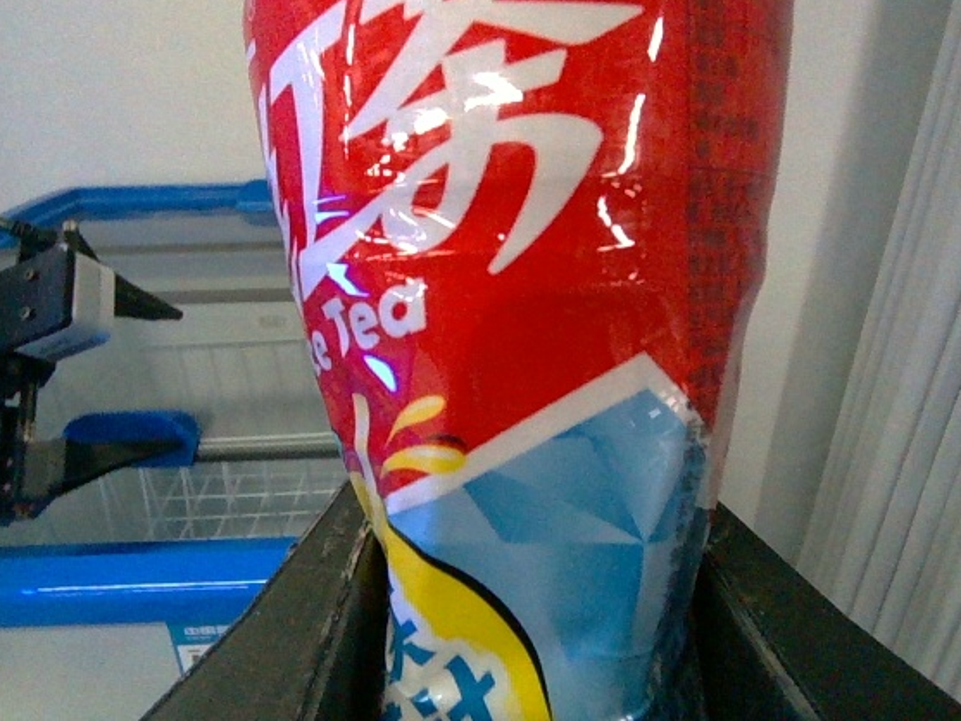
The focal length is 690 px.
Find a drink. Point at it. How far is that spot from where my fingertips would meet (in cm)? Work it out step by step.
Where the fingertips would meet: pixel (509, 469), depth ≈ 10.0 cm
Drink: pixel (518, 95), depth ≈ 6.1 cm
Forward = object depth - fingertip depth = 6.1 - 10.0 = -3.9 cm
Right of the fingertips ≈ -0.2 cm
Down from the fingertips ≈ -4.2 cm
Distance = √(forward² + right² + down²) = √((-3.9)² + (-0.2)² + (-4.2)²) = 5.7 cm
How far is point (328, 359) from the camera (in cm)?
7.2
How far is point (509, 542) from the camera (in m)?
0.065
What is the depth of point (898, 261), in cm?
63.5
